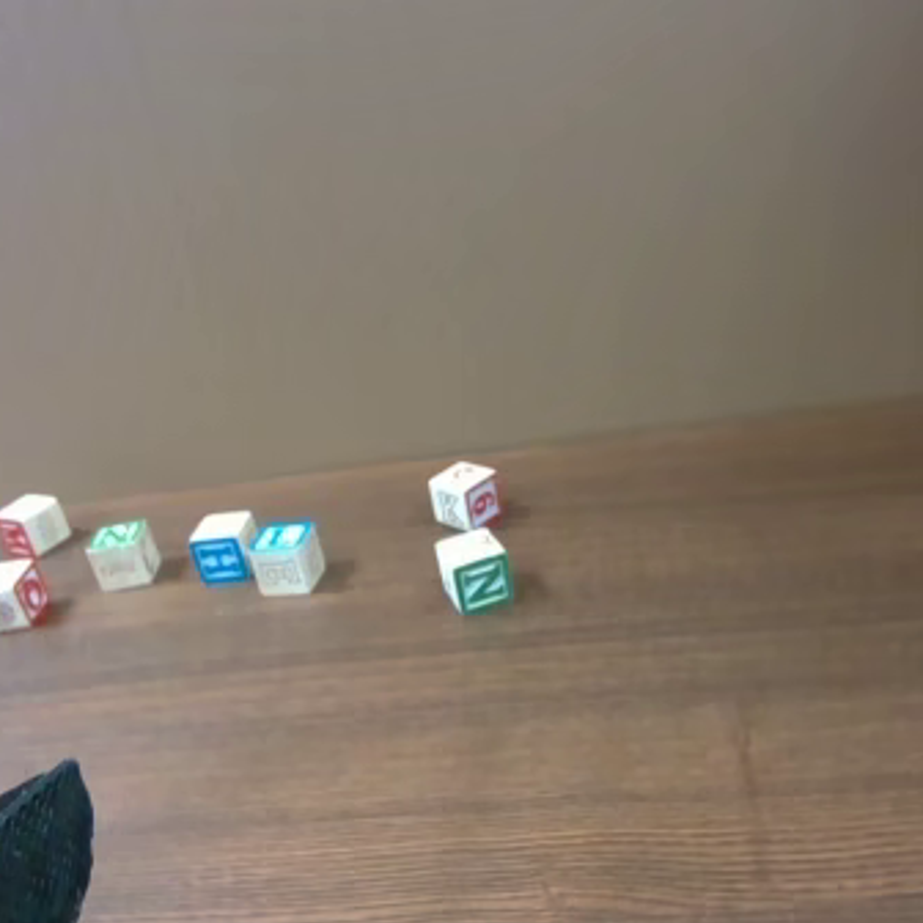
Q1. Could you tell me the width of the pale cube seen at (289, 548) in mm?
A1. 39 millimeters

